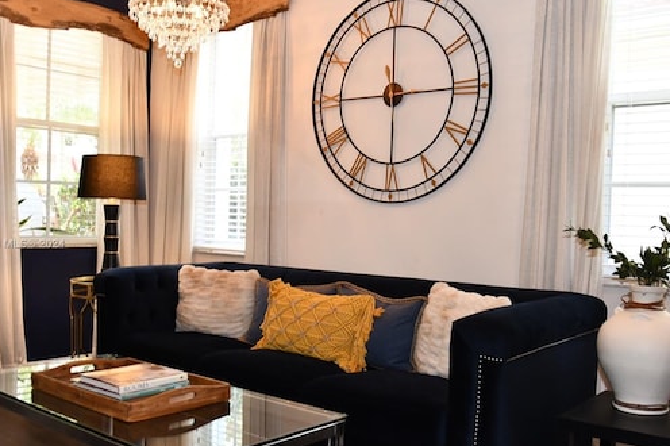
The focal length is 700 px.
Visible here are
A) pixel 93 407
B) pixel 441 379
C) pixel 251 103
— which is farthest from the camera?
pixel 251 103

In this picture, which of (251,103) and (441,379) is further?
(251,103)

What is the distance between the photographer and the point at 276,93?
184 inches

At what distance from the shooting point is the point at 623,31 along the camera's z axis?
337cm

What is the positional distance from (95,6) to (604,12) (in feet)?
12.0

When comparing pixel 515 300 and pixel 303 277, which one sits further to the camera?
pixel 303 277

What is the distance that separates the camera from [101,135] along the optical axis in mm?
5320

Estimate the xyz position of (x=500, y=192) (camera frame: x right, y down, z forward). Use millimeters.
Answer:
(862, -157, 3669)

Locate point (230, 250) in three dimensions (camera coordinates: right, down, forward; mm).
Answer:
(-763, 202, 5083)

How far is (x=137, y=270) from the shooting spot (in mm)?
4058

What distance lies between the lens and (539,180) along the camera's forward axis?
11.4 feet

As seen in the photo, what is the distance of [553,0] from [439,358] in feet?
5.99

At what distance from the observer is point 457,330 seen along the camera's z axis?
8.21ft

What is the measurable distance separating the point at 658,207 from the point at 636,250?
22 centimetres

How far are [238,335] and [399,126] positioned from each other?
1.51 meters

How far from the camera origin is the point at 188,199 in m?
5.31

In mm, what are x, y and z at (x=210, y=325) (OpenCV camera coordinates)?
(-713, 582, 3967)

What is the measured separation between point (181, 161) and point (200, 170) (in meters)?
0.16

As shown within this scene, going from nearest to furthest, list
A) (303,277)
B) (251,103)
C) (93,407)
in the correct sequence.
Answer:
(93,407)
(303,277)
(251,103)

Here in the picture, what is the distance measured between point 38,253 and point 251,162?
170 cm

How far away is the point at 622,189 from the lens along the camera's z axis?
3382 millimetres

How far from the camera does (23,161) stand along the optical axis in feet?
16.2
